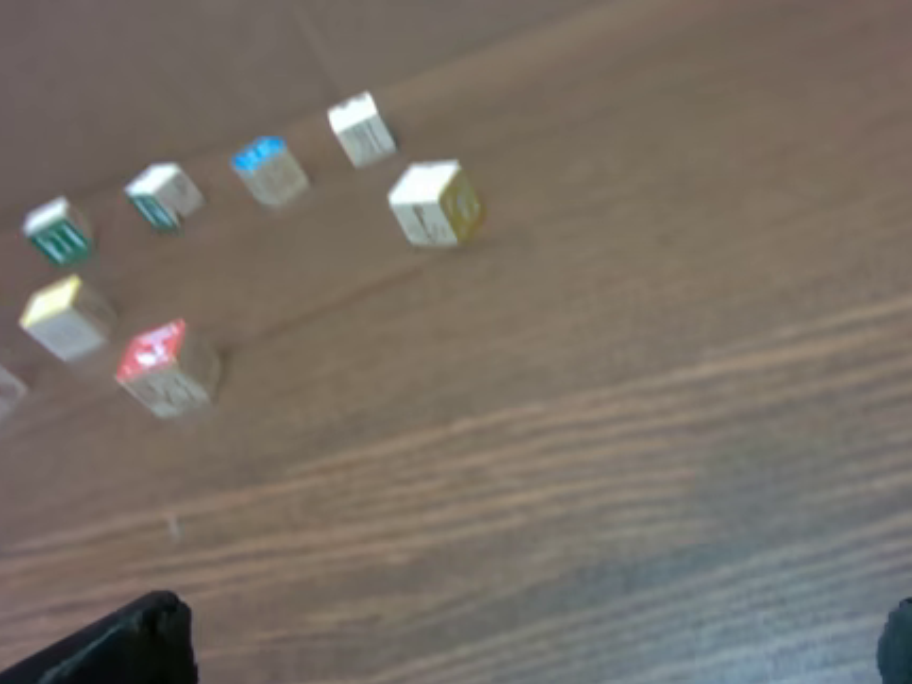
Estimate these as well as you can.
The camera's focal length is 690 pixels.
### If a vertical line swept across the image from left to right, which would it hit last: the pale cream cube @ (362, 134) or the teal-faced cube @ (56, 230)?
the pale cream cube

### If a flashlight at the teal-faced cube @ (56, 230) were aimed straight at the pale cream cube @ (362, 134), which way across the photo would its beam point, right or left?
right

